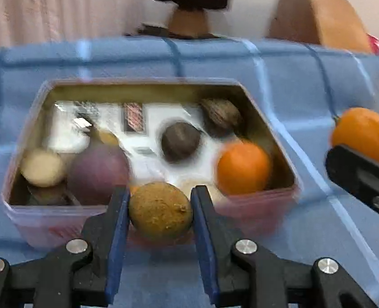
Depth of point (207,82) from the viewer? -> 0.278 m
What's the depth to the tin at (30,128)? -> 0.192 m
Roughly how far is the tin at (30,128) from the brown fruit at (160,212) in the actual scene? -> 0.148 m
